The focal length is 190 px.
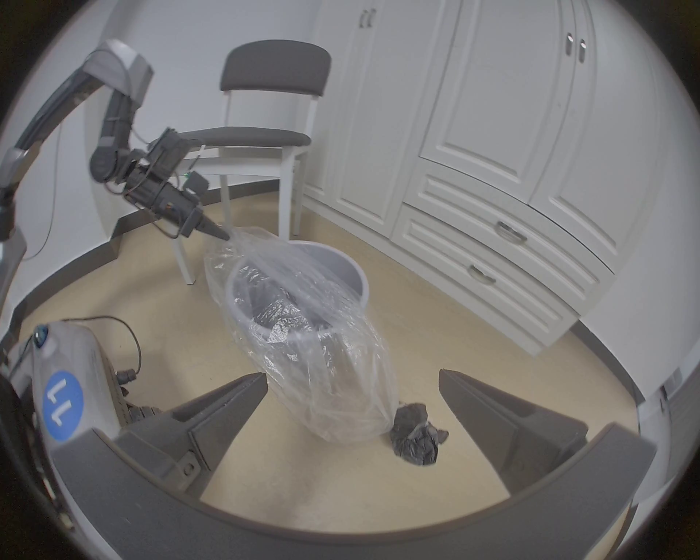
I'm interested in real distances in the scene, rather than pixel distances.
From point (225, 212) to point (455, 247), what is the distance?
96.8 centimetres

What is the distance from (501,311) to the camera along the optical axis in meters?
0.59

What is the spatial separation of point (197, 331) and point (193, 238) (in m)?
0.52

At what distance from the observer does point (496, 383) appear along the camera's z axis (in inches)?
17.74

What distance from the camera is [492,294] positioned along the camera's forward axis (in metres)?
0.59

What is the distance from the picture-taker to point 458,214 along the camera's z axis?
1.873ft

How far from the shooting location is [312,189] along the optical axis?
1013 mm

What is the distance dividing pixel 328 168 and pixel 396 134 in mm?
404

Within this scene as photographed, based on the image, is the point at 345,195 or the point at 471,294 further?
the point at 345,195

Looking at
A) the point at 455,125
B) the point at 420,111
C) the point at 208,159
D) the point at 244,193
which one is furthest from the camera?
the point at 244,193

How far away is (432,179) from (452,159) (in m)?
0.10

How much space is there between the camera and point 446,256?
0.67m

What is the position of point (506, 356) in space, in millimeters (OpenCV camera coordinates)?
(566, 276, 536)

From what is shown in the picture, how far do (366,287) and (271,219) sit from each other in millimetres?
833

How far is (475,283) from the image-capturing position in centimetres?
62.7

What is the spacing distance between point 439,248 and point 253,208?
102.1cm

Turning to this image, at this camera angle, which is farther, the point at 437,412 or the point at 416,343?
the point at 416,343

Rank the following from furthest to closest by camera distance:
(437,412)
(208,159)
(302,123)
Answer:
(302,123) > (437,412) > (208,159)

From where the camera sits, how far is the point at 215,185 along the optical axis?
95.1 cm

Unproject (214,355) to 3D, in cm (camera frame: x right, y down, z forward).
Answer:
(-33.0, 18.2, 38.0)

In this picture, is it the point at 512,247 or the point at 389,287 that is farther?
the point at 389,287

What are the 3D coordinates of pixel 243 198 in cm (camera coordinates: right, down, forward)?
(-72.5, -55.7, 111.6)

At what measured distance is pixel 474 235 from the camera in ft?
1.84
